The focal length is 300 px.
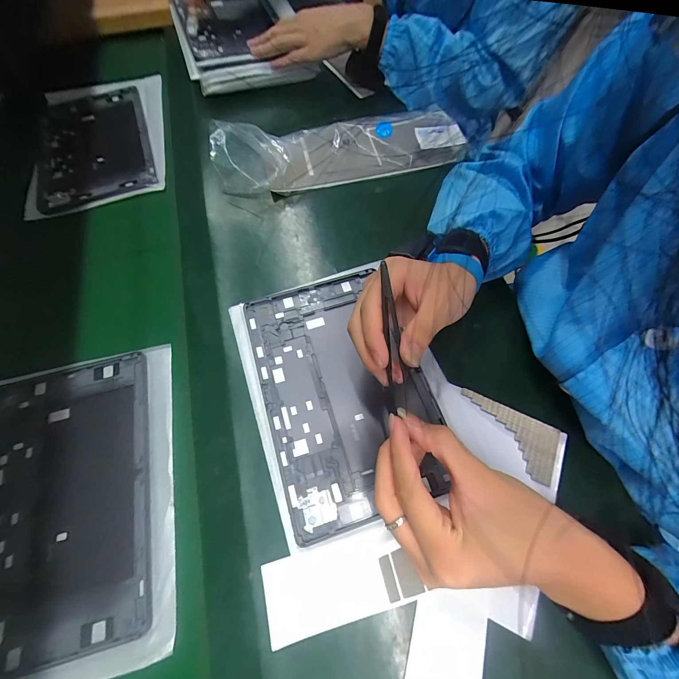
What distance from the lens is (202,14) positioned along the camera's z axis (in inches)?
19.31

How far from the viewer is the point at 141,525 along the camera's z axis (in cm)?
27.1

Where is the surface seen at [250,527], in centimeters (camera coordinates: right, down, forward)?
(-7.8, 16.5, 26.6)

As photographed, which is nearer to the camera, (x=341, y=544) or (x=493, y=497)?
(x=493, y=497)

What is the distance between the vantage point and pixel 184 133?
0.45 m

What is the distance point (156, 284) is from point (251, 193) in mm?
169

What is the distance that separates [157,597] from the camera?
25.0 centimetres

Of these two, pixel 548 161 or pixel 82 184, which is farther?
pixel 82 184

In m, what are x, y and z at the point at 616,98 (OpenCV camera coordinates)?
(0.241, -0.210, 0.263)

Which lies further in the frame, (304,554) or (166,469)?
(166,469)

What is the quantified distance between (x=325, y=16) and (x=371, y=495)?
0.54 m

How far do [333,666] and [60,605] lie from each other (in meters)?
0.23

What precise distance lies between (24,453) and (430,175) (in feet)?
1.85

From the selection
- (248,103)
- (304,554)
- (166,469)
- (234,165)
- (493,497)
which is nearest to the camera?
(493,497)

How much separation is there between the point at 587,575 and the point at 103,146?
731mm

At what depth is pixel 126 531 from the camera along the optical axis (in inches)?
10.62

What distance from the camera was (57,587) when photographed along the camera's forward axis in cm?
25.3

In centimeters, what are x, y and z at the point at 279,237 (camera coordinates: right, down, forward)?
(-7.9, -13.4, 39.8)

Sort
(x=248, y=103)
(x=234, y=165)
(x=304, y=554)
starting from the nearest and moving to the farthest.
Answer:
(x=304, y=554) < (x=234, y=165) < (x=248, y=103)

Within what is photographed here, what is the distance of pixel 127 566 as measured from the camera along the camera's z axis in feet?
0.85

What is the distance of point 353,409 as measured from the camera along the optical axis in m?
0.31

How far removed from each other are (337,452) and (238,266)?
253 mm

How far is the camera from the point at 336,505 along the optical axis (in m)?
0.27
